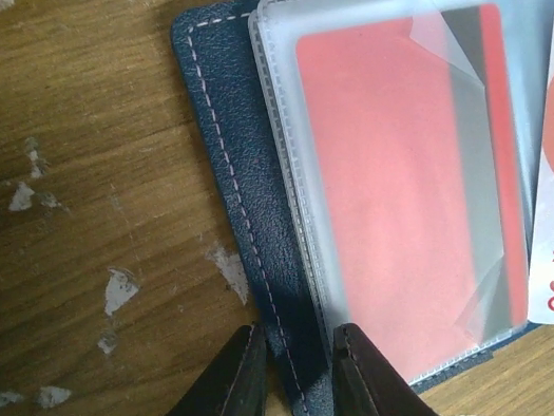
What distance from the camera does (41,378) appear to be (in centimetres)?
8.7

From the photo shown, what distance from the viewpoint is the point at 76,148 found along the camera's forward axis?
84mm

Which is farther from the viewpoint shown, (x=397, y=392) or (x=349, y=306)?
(x=349, y=306)

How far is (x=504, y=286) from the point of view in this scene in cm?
10.9

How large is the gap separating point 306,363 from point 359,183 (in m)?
0.044

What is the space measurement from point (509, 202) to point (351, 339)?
0.057 meters

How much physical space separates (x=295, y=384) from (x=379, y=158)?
57mm

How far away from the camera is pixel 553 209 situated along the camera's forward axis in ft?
0.344

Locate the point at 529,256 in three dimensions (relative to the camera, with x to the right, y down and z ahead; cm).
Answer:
(6.9, 1.3, 10.9)

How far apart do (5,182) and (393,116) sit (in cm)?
8.0

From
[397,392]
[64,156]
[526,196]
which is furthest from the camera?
[526,196]

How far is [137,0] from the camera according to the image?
83mm

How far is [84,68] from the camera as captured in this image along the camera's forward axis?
8.2 centimetres

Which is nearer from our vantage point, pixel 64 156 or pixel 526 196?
pixel 64 156

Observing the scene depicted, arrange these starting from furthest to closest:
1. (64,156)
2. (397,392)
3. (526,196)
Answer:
(526,196), (64,156), (397,392)

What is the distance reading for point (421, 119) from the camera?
0.093 meters

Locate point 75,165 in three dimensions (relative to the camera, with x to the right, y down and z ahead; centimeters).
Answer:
(-4.0, -0.9, 8.4)

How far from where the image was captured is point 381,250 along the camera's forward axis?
0.095 meters

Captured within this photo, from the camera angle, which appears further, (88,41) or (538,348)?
(538,348)

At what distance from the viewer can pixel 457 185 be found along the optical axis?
98 mm

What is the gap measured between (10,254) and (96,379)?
0.103ft

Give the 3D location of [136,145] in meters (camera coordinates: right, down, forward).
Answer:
(-0.029, -0.013, 0.086)
